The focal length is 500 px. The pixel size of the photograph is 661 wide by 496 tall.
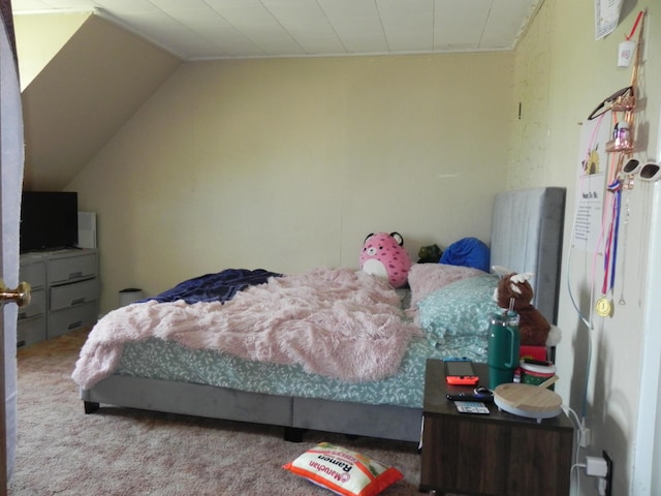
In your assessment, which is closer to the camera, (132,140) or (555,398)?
(555,398)

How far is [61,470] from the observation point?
6.88 ft

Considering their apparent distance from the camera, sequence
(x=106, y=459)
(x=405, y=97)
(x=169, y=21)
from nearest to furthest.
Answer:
(x=106, y=459) → (x=169, y=21) → (x=405, y=97)

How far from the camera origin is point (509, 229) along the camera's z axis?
2867mm

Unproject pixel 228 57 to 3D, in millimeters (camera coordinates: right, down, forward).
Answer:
(-857, -1605, 4238)

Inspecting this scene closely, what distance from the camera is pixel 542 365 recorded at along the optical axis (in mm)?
1551

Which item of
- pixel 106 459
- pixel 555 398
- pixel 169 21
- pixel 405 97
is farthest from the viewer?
pixel 405 97

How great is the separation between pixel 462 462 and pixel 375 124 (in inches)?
123

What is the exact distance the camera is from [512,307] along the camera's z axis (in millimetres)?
1734

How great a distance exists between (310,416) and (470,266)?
1.81m

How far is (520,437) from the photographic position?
52.4 inches

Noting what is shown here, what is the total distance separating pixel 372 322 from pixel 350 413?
42 cm

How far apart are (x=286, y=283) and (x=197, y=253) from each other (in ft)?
4.57

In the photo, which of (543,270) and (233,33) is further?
(233,33)

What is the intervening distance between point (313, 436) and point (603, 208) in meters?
1.64

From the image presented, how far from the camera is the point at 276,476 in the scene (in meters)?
2.07

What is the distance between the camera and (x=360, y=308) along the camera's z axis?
8.96 feet

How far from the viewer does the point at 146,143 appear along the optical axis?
176 inches

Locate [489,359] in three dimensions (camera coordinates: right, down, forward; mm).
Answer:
(486, 340, 1542)

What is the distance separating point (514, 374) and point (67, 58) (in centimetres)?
333

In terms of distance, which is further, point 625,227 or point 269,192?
point 269,192

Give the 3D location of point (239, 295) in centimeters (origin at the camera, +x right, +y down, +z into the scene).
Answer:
(-56, 29, 309)

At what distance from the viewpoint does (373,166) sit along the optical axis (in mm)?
4090
